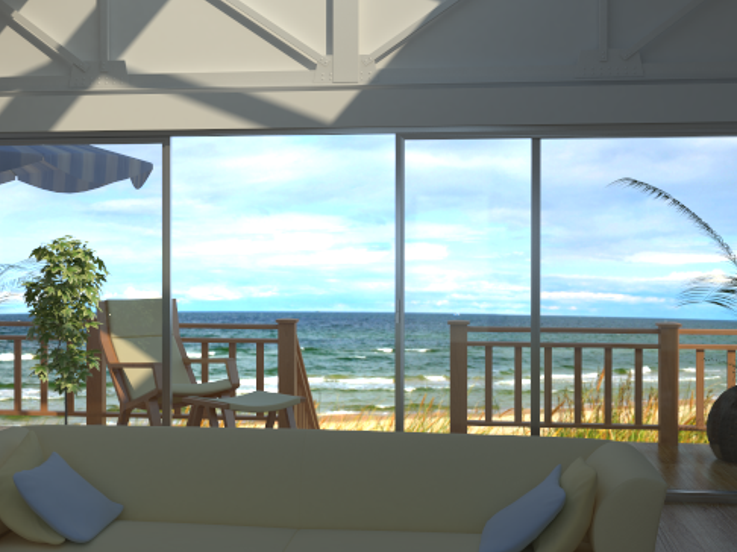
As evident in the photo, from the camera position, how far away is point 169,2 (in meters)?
7.51

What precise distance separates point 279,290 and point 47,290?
24.2 feet

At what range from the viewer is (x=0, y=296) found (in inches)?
301

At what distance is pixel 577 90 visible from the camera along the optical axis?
726cm

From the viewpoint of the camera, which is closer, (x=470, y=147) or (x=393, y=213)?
(x=470, y=147)

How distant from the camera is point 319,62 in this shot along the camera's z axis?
740cm

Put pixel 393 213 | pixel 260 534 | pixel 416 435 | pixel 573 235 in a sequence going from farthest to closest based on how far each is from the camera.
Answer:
pixel 393 213
pixel 573 235
pixel 416 435
pixel 260 534

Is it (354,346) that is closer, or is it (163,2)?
(163,2)

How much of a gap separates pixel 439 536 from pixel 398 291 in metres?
2.80

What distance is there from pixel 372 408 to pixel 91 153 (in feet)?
23.0

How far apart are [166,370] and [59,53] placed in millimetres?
1914

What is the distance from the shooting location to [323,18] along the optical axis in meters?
7.45

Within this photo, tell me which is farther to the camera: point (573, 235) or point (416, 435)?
point (573, 235)

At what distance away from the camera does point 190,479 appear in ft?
16.4

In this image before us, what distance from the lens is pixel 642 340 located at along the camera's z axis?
7.34 metres

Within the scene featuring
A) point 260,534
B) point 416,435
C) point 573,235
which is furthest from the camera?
point 573,235

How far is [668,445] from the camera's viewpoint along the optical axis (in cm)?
735

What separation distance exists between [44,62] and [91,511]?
3.69 m

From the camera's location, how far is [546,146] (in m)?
7.35

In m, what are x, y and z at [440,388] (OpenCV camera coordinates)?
(0.39, 0.62, 7.43)

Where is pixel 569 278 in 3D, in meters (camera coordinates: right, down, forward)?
(1.07, 0.01, 7.36)

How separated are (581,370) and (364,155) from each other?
699 cm

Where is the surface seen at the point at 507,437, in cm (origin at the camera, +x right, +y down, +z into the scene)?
(51, 60, 510)
